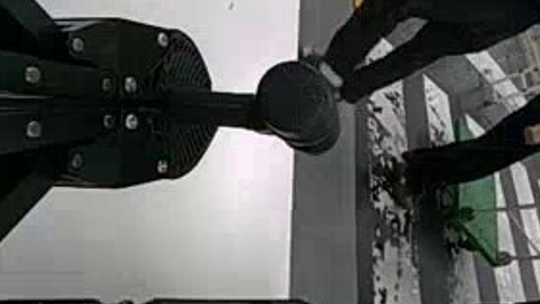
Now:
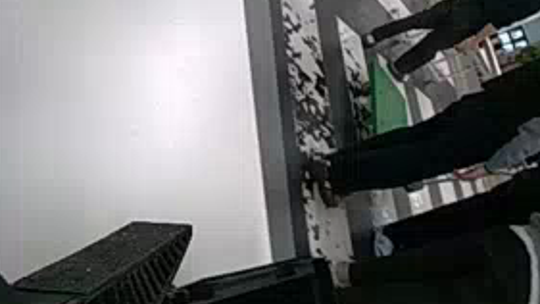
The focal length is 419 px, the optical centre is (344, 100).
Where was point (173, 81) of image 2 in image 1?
hidden
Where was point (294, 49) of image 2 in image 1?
[376, 103]
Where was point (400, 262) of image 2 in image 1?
out of view
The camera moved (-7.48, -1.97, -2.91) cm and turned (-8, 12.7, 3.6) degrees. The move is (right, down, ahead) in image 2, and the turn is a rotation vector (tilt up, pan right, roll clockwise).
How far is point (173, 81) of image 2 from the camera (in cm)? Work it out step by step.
Same point in image 1: hidden, so can't triangulate
Depth ≈ 50.2 cm
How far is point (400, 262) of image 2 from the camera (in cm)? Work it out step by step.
Same point in image 1: out of view, so can't triangulate
Depth ≈ 187.6 cm
